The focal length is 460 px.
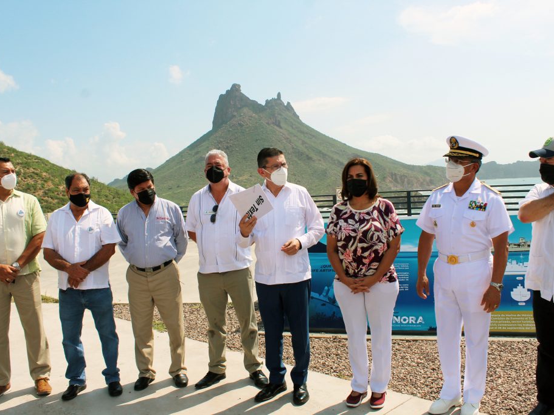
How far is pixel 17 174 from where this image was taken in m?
32.8

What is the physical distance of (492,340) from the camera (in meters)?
5.19

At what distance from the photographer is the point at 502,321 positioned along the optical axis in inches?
209

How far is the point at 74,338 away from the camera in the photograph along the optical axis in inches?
151

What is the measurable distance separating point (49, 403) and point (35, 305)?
0.81m

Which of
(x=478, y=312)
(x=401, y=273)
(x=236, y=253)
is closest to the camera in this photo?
(x=478, y=312)

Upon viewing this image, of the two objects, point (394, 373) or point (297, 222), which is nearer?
point (297, 222)

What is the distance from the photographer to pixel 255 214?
11.3 ft

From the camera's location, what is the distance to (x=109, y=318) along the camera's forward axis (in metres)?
3.87

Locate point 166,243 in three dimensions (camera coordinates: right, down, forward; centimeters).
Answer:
(-95, 31, 393)

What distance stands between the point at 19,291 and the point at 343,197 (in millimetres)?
2821

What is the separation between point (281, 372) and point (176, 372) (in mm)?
968

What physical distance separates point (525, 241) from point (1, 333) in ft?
17.7

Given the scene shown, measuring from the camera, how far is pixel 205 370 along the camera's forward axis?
4288 millimetres

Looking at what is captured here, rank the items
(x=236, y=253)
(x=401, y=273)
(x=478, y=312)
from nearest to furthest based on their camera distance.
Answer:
(x=478, y=312), (x=236, y=253), (x=401, y=273)

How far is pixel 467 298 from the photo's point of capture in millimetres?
3112

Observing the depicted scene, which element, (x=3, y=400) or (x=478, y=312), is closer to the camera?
(x=478, y=312)

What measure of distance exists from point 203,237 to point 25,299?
1.61 m

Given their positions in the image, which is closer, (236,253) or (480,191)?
(480,191)

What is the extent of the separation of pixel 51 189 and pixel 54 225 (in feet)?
103

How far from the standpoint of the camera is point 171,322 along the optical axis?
4.00 m

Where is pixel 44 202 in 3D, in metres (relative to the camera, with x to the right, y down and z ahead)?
(-15.13, -0.35, 29.80)

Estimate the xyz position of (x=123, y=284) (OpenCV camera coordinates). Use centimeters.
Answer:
(-316, 159, 945)
